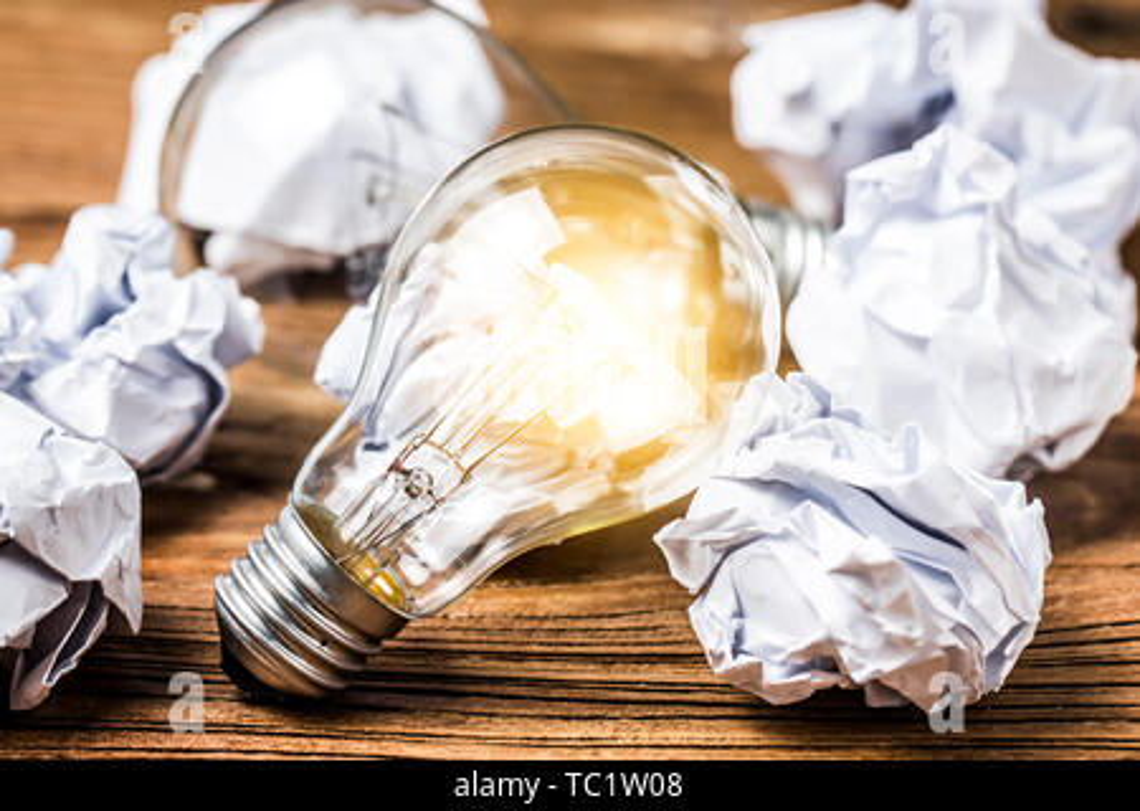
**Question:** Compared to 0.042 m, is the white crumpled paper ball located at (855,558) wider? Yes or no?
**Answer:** Yes

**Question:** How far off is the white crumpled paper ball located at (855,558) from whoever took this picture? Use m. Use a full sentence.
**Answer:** The depth at the white crumpled paper ball located at (855,558) is 0.344 m.

